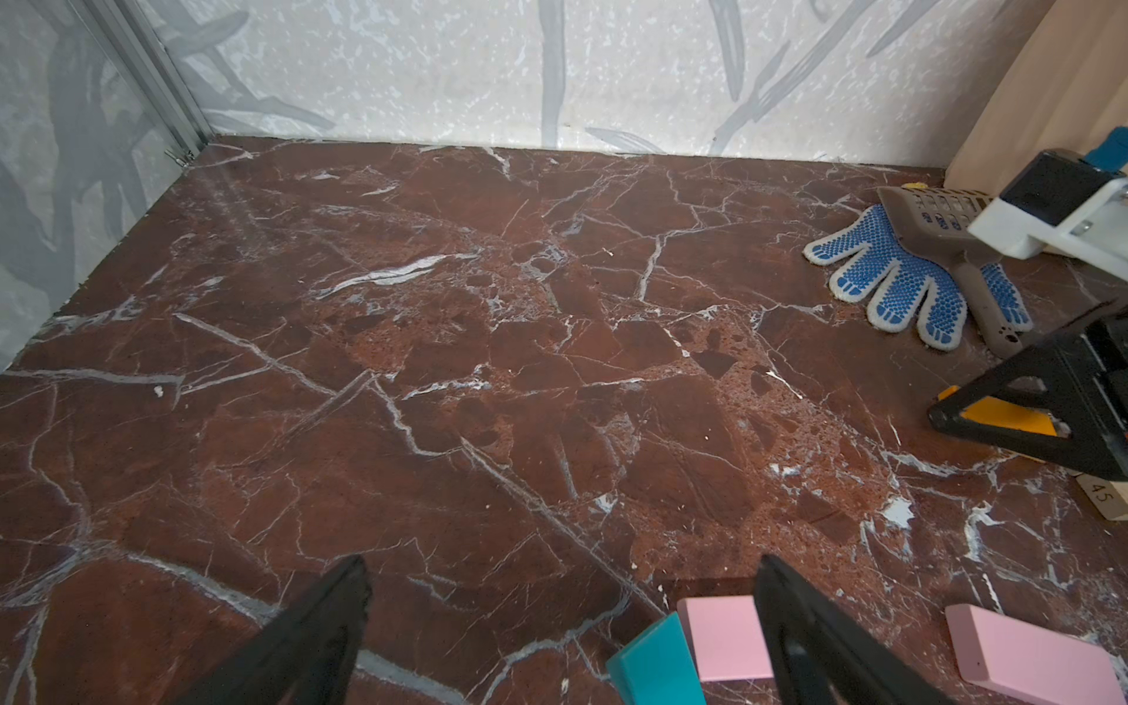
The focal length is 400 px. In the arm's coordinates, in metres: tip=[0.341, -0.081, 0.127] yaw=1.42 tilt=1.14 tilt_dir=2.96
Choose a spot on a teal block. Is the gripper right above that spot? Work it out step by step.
Teal block: at (652, 669)
Where the gripper would land: (543, 634)
Offset right in the picture ≈ 0.043 m
Offset up in the picture ≈ -0.014 m
Picture right, in the arm's axes = (cos(yaw), sin(yaw)) = (cos(1.42), sin(1.42)) = (0.150, 0.989)
Picture up, in the arm's axes = (-sin(yaw), cos(yaw)) = (-0.989, 0.150)
Move = offset right × picture right + offset up × picture up = 0.043 × (0.150, 0.989) + (-0.014) × (-0.989, 0.150) = (0.020, 0.040) m
Goal = tip + move = (0.341, -0.081) + (0.020, 0.040) = (0.361, -0.041) m
Length of the move = √(0.020² + 0.040²) = 0.045 m
Lined up (within 0.02 m)? 0.045 ≥ 0.02, so no
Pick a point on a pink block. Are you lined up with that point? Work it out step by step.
Pink block: at (1020, 659)
Where the gripper would land: (543, 634)
Offset right in the picture ≈ 0.218 m
Offset up in the picture ≈ -0.012 m
Picture right, in the arm's axes = (cos(yaw), sin(yaw)) = (cos(1.42), sin(1.42)) = (0.150, 0.989)
Picture up, in the arm's axes = (-sin(yaw), cos(yaw)) = (-0.989, 0.150)
Move = offset right × picture right + offset up × picture up = 0.218 × (0.150, 0.989) + (-0.012) × (-0.989, 0.150) = (0.045, 0.214) m
Goal = tip + move = (0.341, -0.081) + (0.045, 0.214) = (0.386, 0.133) m
Length of the move = √(0.045² + 0.214²) = 0.219 m
Lined up (within 0.02 m)? 0.219 ≥ 0.02, so no
